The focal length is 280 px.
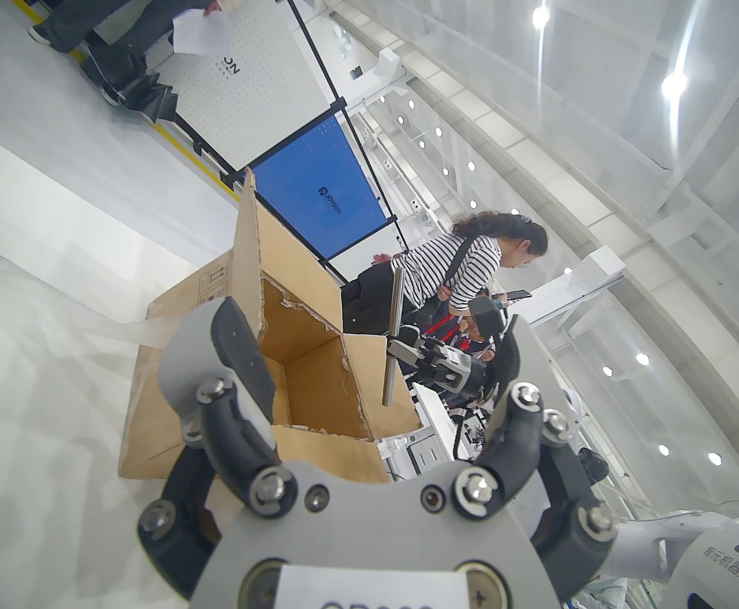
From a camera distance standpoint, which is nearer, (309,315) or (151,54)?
(309,315)

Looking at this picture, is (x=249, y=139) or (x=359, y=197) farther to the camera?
(x=359, y=197)

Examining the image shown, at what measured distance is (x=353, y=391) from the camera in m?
0.529

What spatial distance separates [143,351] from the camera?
1.131 feet

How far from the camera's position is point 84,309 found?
12.21 inches

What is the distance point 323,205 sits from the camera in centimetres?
299.7

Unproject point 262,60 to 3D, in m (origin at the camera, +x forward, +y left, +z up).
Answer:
(1.772, 0.767, 1.658)

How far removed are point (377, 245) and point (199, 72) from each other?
2639mm

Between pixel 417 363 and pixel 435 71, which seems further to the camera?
pixel 435 71

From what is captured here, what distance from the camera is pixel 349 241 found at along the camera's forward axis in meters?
3.635

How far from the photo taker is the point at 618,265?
3.348 meters

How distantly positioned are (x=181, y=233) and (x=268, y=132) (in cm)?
119.8

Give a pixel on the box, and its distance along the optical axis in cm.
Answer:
(312, 369), 59.4 cm

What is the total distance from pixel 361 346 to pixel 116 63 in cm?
229.2

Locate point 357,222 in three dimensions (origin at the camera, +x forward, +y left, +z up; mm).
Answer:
(3420, 209, 1021)

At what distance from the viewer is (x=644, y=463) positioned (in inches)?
173.78

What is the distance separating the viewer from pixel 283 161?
2418mm

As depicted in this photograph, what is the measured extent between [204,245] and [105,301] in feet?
5.130
